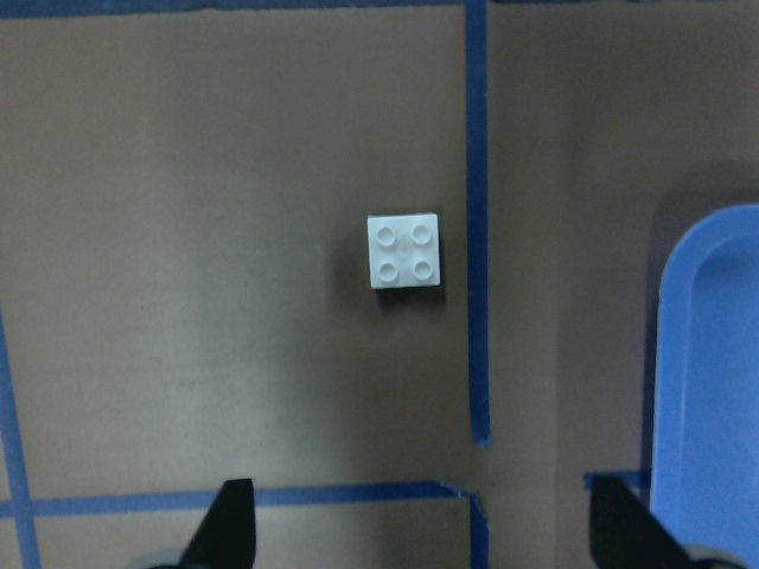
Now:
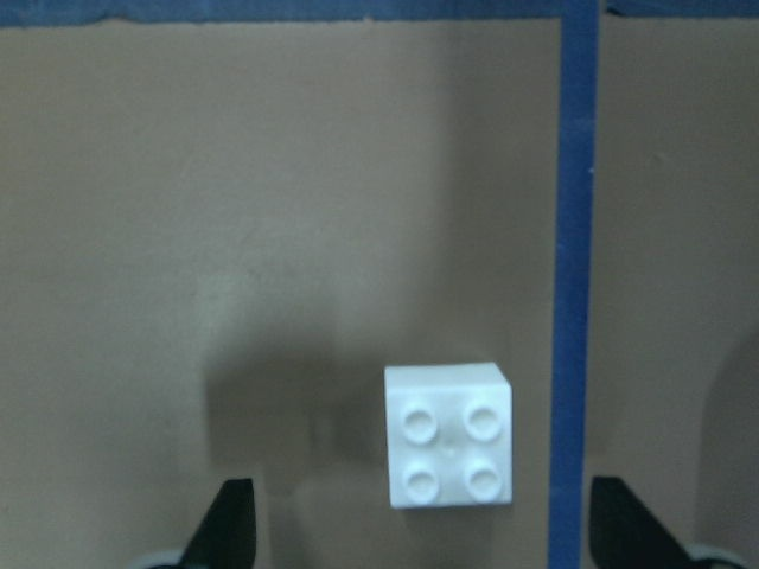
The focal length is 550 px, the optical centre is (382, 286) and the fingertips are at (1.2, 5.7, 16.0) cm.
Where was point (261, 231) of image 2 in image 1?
[293, 133]
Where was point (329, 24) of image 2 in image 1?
[331, 9]
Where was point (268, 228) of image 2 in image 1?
[297, 131]
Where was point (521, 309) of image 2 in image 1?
[446, 180]
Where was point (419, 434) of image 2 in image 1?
[386, 242]
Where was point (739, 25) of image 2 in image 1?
[568, 8]
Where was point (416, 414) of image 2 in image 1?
[384, 230]
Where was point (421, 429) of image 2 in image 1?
[387, 239]
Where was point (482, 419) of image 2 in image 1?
[420, 233]
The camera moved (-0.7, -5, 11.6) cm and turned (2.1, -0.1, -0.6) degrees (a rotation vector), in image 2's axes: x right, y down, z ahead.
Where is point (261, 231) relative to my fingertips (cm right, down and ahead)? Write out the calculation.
Same point in image 1: (293, 133)
Lens distortion: small
With the camera's turn undone = (293, 133) rotated by (-2.1, 0.1, 0.6) degrees = (296, 154)
Shift in y = 154 − 231 = -77 px
Pixels from centre = 154 − 286 = -132 px
Depth = (focal length × move down − pixels from centre × move ahead) ÷ shift = (550 × (-5) − (-132) × 11.6) ÷ (-77) = (-2750 − (-1531.2)) ÷ (-77) = -1218.8 ÷ (-77) = 15.8 cm
Right of the camera = (x − centre x) × depth ÷ focal length = (261 − 382) × 15.8 ÷ 550 = -3.5 cm
Down from the camera = (y − centre y) × depth ÷ focal length = (231 − 286) × 15.8 ÷ 550 = -1.6 cm
From the fingertips = (right, down, depth) − fingertips = (-3.5, -1.6, 15.8) − (1.2, 5.7, 16.0) = (-4.7, -7.3, -0.2) cm
If I closed now, would that point be between the fingertips? no
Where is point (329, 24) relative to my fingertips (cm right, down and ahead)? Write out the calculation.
Same point in image 1: (331, 9)
Lens distortion: small, but there's too little parallax to triangulate reliably
Estimated depth ≈ 14.9 cm
Right of the camera = (x − centre x) × depth ÷ focal length = (329 − 382) × 14.9 ÷ 550 = -1.4 cm
Down from the camera = (y − centre y) × depth ÷ focal length = (24 − 286) × 14.9 ÷ 550 = -7.1 cm
From the fingertips = (right, down, depth) − fingertips = (-1.4, -7.1, 14.9) − (1.2, 5.7, 16.0) = (-2.6, -12.8, -1.1) cm
If I closed now, would that point be between the fingertips? no
